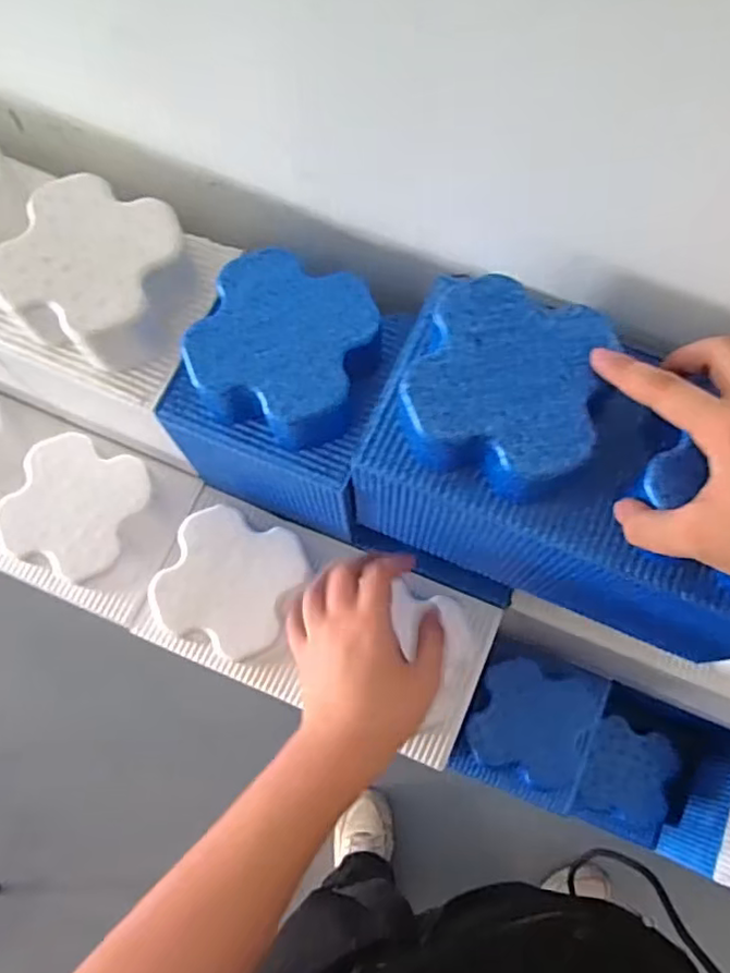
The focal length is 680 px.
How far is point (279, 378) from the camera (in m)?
0.458
